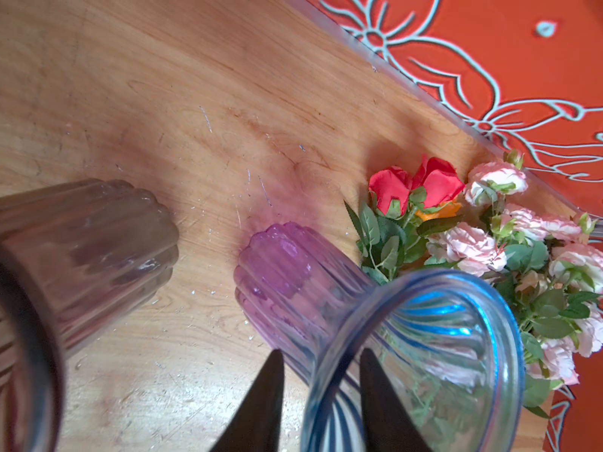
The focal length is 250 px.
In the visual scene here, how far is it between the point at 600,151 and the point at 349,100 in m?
0.396

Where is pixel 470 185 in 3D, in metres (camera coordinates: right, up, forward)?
(0.255, 0.056, 0.360)

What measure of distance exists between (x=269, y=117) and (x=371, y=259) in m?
0.197

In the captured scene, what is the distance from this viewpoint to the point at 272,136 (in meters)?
0.282

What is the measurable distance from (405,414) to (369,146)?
0.302 m

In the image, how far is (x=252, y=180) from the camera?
0.913 ft

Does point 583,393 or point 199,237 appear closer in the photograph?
point 199,237

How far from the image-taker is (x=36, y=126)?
22.0 centimetres

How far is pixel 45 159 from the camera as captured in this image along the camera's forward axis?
224 mm

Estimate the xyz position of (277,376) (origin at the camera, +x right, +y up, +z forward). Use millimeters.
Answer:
(-7, -45, 83)

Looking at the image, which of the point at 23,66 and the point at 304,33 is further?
the point at 304,33

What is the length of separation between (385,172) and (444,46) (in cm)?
16.2

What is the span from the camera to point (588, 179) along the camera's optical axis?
0.417 metres

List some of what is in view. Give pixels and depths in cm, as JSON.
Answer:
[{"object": "orange bloom", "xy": [434, 214], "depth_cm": 30.1}]

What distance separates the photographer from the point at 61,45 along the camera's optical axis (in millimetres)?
221

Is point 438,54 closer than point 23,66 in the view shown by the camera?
No

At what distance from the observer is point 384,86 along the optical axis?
1.068 feet

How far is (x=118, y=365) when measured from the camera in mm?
253
